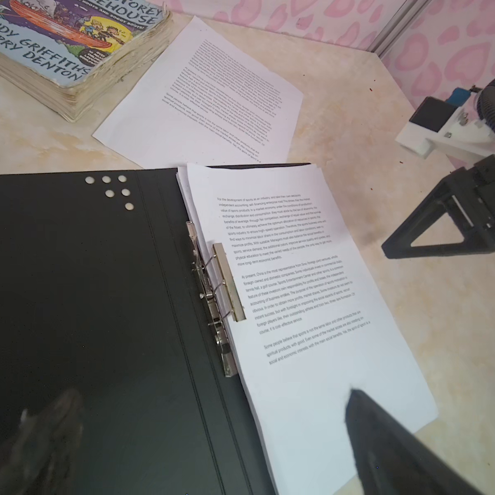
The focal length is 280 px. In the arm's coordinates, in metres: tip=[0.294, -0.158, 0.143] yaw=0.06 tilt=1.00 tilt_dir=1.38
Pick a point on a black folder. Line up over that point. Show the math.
Black folder: pixel (8, 289)
Going straight down, the gripper lands at: (142, 406)
Offset right in the image ≈ -0.105 m
Offset up in the image ≈ 0.070 m
Image right, in the arm's axes = (cos(yaw), sin(yaw)) = (cos(0.06), sin(0.06)) = (0.998, 0.060)
Image up, in the arm's axes = (-sin(yaw), cos(yaw)) = (-0.060, 0.998)
Move = offset right × image right + offset up × image up = -0.105 × (0.998, 0.060) + 0.070 × (-0.060, 0.998) = (-0.109, 0.064) m
New position = tip + move = (0.294, -0.158) + (-0.109, 0.064) = (0.185, -0.094) m
Distance to move = √((-0.109)² + 0.064²) = 0.126 m
Lined up already (within 0.02 m)? 0.126 ≥ 0.02, so no
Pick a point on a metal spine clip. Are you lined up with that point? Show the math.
Metal spine clip: pixel (209, 294)
Going straight down, the gripper lands at: (142, 406)
Offset right in the image ≈ 0.049 m
Offset up in the image ≈ 0.083 m
Image right, in the arm's axes = (cos(yaw), sin(yaw)) = (cos(0.06), sin(0.06)) = (0.998, 0.060)
Image up, in the arm's axes = (-sin(yaw), cos(yaw)) = (-0.060, 0.998)
Move = offset right × image right + offset up × image up = 0.049 × (0.998, 0.060) + 0.083 × (-0.060, 0.998) = (0.044, 0.086) m
New position = tip + move = (0.294, -0.158) + (0.044, 0.086) = (0.338, -0.072) m
Distance to move = √(0.044² + 0.086²) = 0.097 m
Lined up (within 0.02 m)? 0.097 ≥ 0.02, so no
